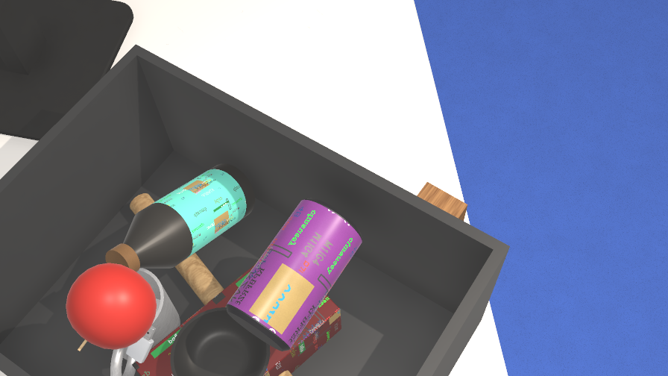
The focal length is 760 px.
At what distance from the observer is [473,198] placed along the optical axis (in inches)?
72.89

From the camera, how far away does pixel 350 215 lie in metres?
0.73

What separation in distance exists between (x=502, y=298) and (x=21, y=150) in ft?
3.79

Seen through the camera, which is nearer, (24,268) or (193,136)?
(24,268)

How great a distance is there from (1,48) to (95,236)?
261 mm

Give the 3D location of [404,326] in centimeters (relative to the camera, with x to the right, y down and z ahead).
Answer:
(7.0, 13.8, 76.0)

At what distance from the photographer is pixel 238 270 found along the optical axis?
796mm

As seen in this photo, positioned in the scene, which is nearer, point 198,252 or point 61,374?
point 61,374

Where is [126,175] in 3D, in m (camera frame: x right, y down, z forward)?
(-0.221, -0.013, 0.814)

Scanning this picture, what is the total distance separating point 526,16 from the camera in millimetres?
2139

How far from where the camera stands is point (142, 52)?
731 millimetres

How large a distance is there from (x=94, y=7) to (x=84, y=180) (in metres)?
0.32

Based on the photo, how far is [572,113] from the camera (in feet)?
6.46

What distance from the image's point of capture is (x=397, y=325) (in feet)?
2.50

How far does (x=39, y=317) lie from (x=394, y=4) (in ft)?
1.85

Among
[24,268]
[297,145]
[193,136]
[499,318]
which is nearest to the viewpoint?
[297,145]

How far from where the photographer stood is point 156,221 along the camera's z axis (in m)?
0.70
